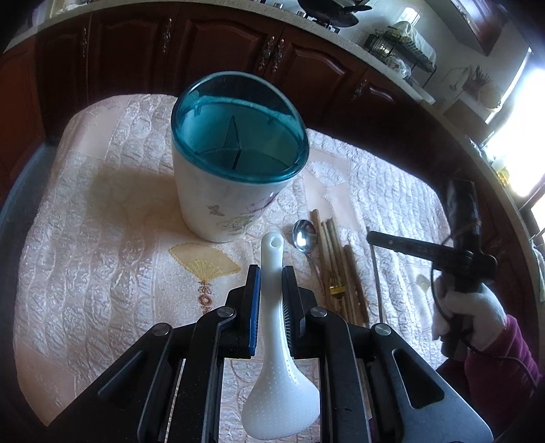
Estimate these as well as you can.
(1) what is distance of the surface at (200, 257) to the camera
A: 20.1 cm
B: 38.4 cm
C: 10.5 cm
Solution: A
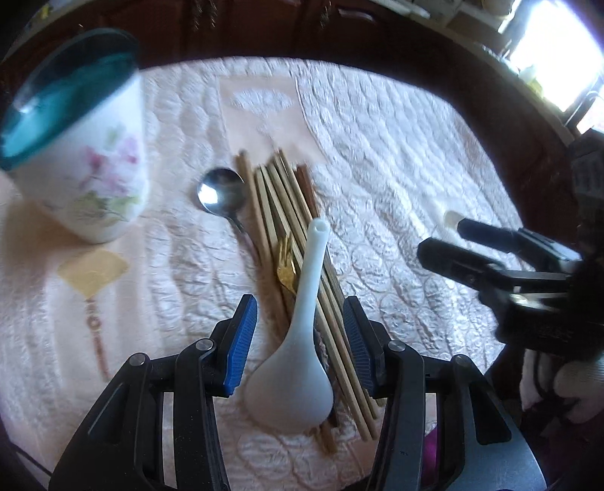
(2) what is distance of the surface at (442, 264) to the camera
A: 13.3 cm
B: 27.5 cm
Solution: A
